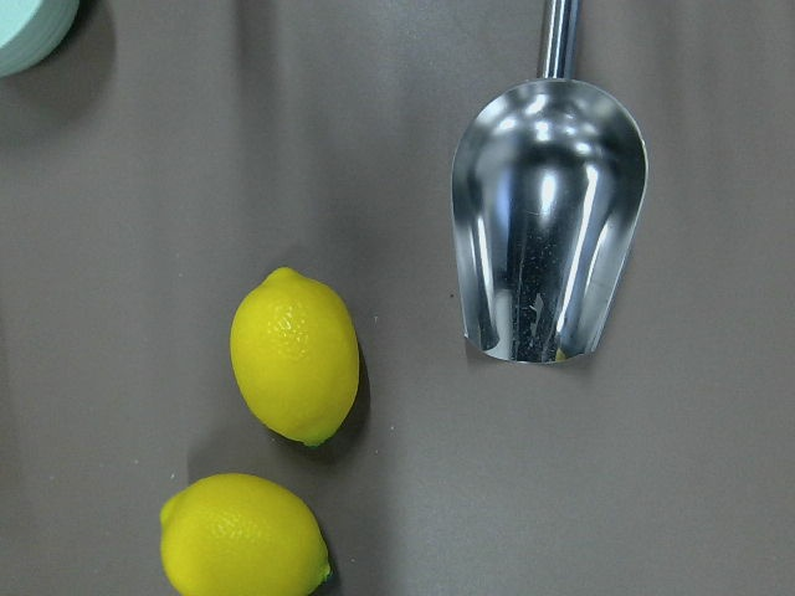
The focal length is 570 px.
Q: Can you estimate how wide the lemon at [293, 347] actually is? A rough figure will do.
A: ~3 inches
